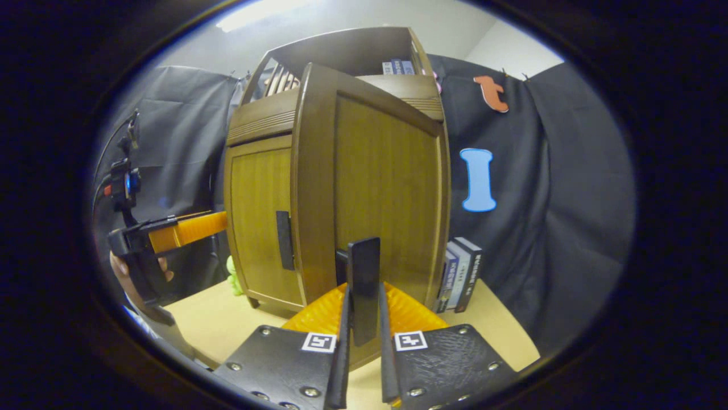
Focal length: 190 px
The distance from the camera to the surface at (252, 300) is 19.2 in.
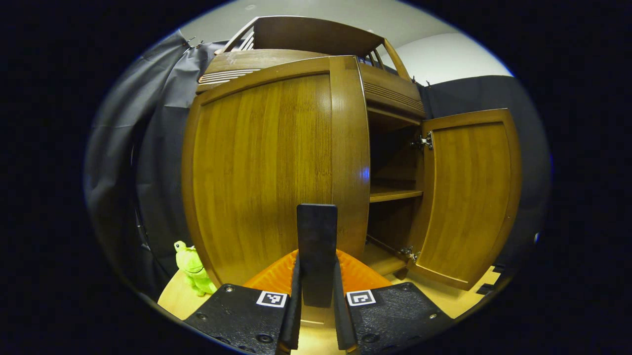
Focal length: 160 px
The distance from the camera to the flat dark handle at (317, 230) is 4.3 in.
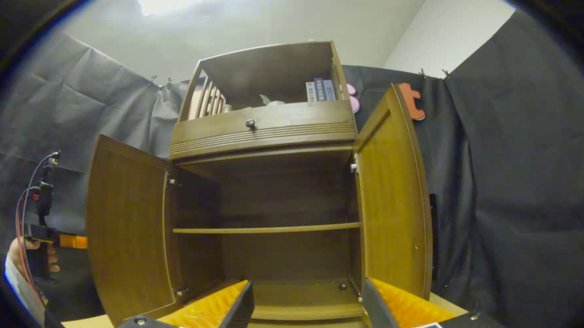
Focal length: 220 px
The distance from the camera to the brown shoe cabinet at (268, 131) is 23.6 in.
